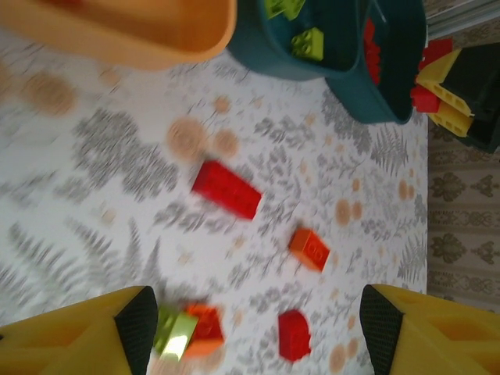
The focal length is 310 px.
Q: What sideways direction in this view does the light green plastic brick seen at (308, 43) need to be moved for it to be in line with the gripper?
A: left
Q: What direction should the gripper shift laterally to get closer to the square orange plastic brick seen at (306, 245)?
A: right
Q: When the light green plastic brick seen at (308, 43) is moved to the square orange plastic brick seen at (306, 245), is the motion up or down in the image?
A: down
